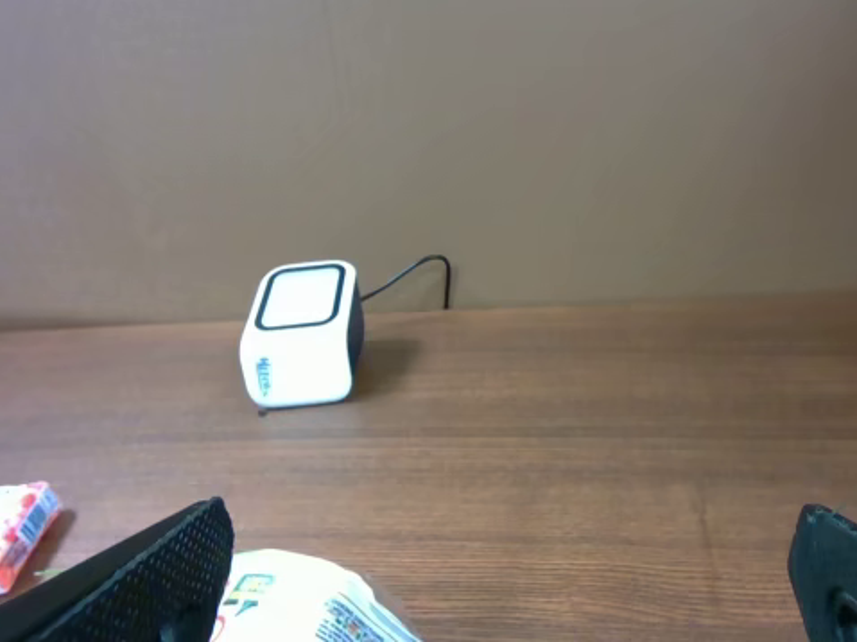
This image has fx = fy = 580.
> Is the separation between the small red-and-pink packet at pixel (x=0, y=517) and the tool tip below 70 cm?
yes
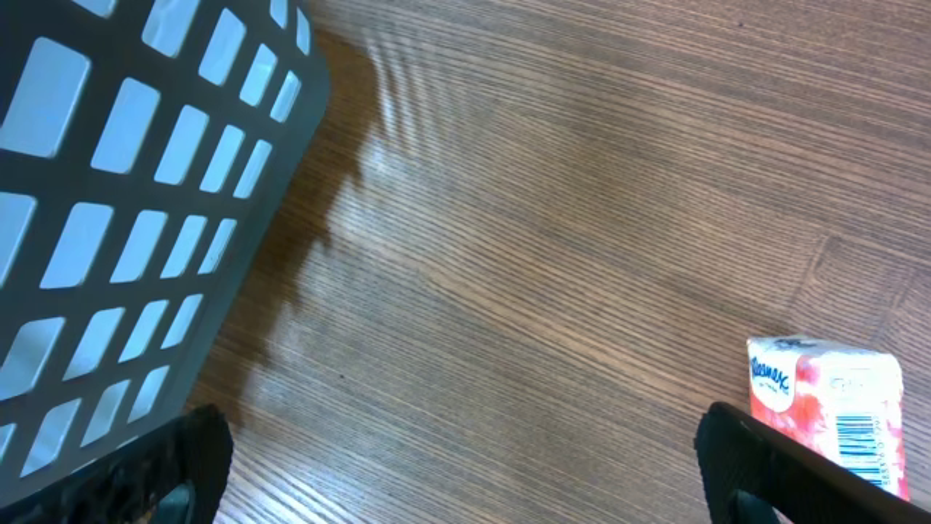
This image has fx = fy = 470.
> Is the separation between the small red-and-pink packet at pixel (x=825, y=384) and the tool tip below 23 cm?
yes
